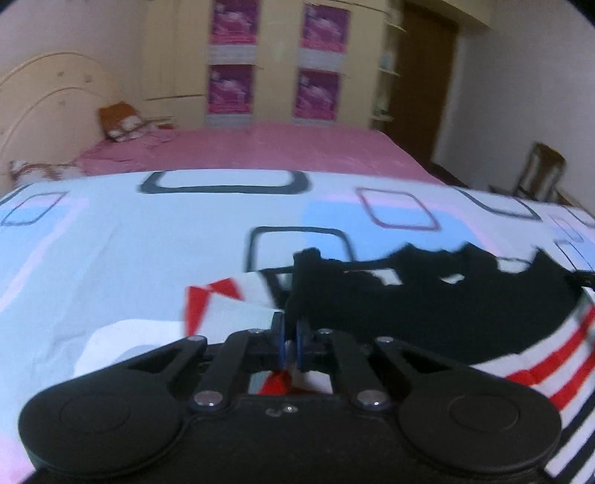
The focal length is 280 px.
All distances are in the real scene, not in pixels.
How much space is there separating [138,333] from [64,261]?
13.5 cm

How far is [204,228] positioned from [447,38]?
3586mm

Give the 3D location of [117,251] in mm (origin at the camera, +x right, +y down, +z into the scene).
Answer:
(-173, -2, 233)

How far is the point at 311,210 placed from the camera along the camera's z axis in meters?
0.329

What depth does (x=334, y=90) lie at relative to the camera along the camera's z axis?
208.8 centimetres

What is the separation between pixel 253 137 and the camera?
1425 millimetres

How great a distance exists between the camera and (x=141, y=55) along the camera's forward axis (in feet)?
5.113

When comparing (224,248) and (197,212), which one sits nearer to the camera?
(224,248)

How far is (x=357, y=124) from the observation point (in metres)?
2.317

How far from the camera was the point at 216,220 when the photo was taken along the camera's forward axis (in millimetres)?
293

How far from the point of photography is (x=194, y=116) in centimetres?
203.7

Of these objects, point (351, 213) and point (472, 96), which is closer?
point (351, 213)

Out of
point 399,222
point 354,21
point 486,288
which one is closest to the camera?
point 486,288

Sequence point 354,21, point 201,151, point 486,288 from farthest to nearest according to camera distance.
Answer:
point 354,21 > point 201,151 > point 486,288

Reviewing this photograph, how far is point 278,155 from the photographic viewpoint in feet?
3.898

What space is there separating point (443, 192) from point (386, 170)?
0.802 m

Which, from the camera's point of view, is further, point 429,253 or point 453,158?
point 453,158

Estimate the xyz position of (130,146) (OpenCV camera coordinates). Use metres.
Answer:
(-0.898, -0.586, 1.255)

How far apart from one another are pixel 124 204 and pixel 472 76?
3548 millimetres

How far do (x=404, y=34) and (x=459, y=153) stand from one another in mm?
1513

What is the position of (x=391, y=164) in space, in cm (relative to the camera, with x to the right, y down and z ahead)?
(48.6, -43.9, 126.2)

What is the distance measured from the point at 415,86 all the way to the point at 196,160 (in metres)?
2.662

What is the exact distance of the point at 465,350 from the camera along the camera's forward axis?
16.9 centimetres
